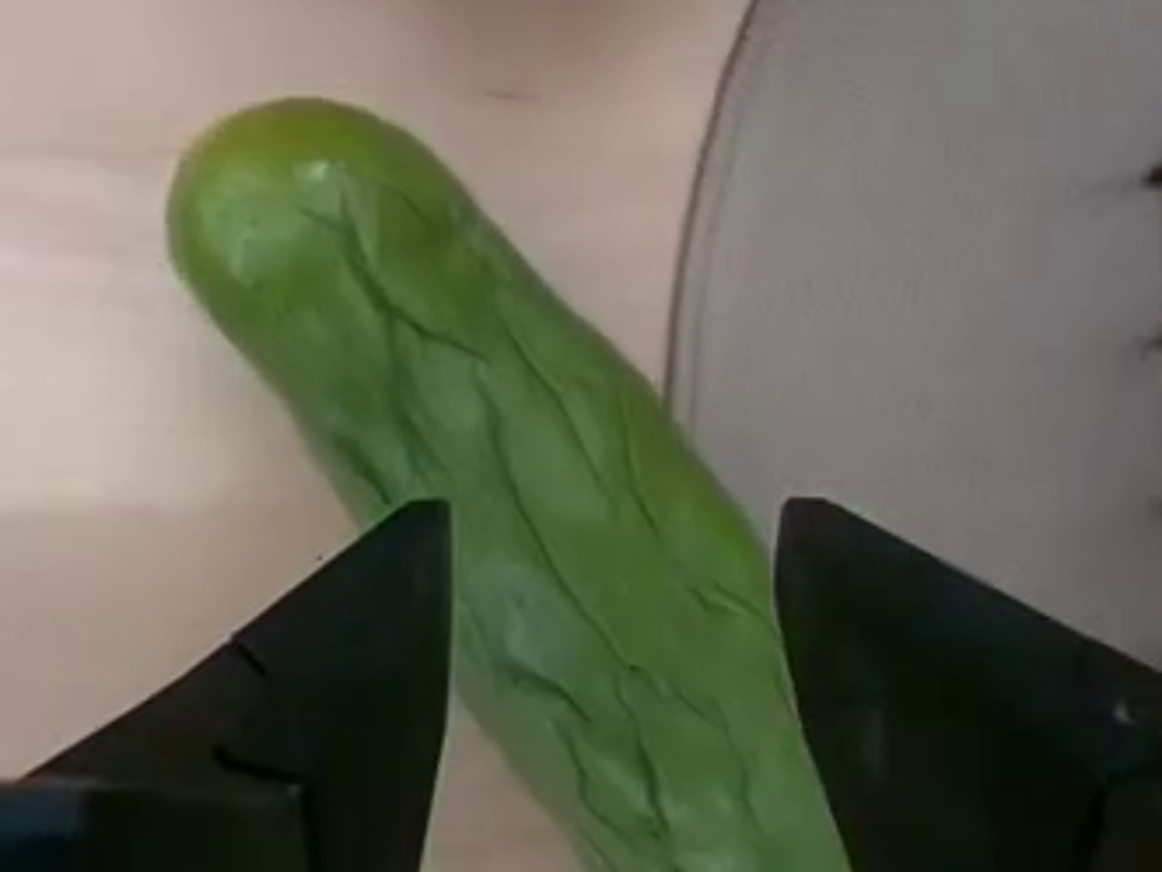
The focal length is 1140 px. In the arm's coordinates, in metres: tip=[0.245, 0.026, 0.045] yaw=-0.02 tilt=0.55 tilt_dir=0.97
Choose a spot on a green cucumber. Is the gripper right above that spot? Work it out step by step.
Green cucumber: pixel (463, 397)
Spot straight below the gripper: (538, 546)
Gap right in the image ~ -0.008 m
Gap up in the image ~ 0.017 m
Image right, in the arm's axes = (cos(yaw), sin(yaw)) = (cos(-0.02), sin(-0.02)) = (1.000, -0.020)
Image up, in the arm's axes = (-sin(yaw), cos(yaw)) = (0.020, 1.000)
Move = gap right * image right + gap up * image up = -0.008 * (1.000, -0.020) + 0.017 * (0.020, 1.000) = (-0.008, 0.017) m
Goal = tip + move = (0.245, 0.026) + (-0.008, 0.017) = (0.237, 0.043) m
Length of the move = sqrt((-0.008)**2 + 0.017**2) = 0.019 m
Lined up (within 0.02 m)? 0.019 < 0.02, so yes
